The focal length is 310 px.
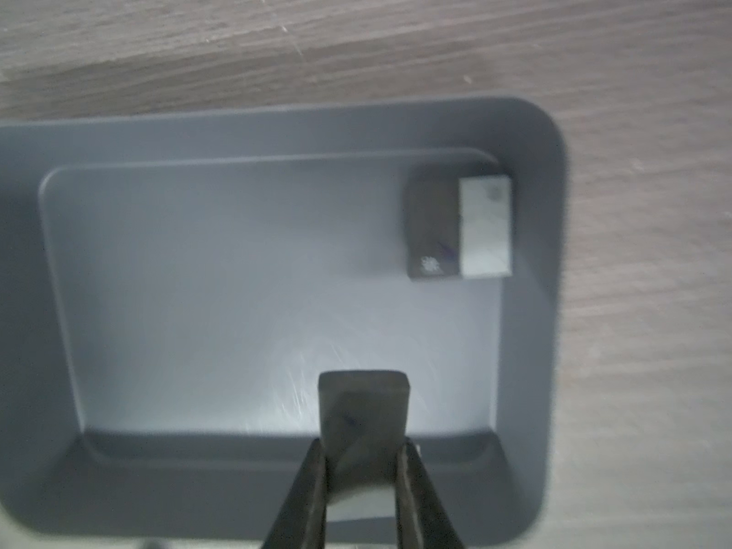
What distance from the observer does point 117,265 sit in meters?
0.18

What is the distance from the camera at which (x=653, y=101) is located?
14.9cm

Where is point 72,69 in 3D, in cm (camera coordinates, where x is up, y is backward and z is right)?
(10.1, -16.3, -15.5)

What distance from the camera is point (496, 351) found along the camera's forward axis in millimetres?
169

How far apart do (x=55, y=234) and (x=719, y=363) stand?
37.4 cm

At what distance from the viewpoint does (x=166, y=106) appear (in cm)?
16.2

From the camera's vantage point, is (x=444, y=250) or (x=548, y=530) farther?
(x=548, y=530)

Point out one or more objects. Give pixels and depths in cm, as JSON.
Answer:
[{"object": "white eraser", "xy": [485, 226], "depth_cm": 15.0}, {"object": "box", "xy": [12, 332], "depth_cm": 15.6}, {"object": "black eraser", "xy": [433, 224], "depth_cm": 15.1}]

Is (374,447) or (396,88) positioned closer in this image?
(374,447)

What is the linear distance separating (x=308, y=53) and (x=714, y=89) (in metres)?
0.20

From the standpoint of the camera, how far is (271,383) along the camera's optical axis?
7.07 inches

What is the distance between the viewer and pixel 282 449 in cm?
18.6

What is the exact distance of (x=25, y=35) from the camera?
0.16 metres

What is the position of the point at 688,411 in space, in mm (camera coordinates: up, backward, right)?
(-71, -169, 178)

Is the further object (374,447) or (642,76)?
(642,76)

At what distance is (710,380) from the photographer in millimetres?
166

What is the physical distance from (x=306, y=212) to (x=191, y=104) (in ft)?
0.26

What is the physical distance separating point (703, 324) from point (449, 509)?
162 mm
